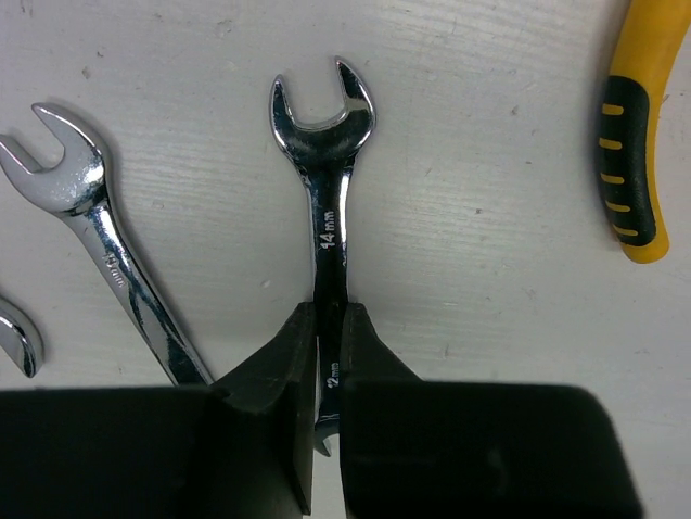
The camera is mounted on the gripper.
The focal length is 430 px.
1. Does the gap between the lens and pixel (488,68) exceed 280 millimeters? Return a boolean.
false
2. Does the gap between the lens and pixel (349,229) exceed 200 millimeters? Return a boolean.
false
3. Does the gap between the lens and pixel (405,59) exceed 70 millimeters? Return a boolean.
true
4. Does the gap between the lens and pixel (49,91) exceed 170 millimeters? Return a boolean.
false
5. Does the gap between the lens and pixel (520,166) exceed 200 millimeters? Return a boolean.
false
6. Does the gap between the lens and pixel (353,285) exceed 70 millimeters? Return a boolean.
true
